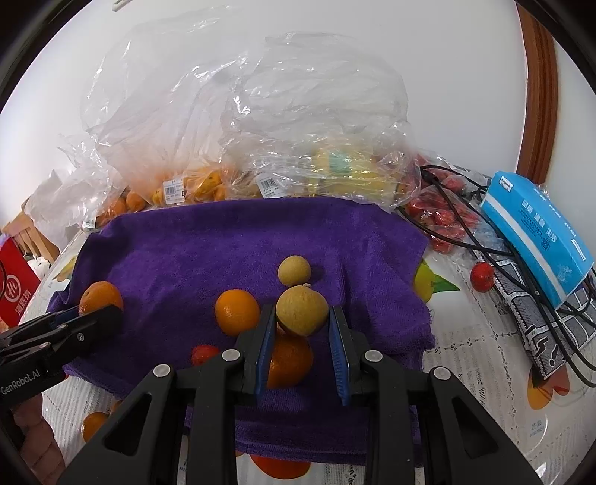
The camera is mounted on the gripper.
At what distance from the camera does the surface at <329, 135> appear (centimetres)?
Its depth is about 18.7 centimetres.
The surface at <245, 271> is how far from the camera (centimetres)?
20.2 centimetres or so.
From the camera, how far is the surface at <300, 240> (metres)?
The depth is 0.226 metres.
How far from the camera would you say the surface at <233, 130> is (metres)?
Roughly 0.214 metres.
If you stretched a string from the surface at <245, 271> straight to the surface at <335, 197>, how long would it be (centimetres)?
Around 11.4 centimetres, point to point.
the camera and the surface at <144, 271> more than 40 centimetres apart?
No.
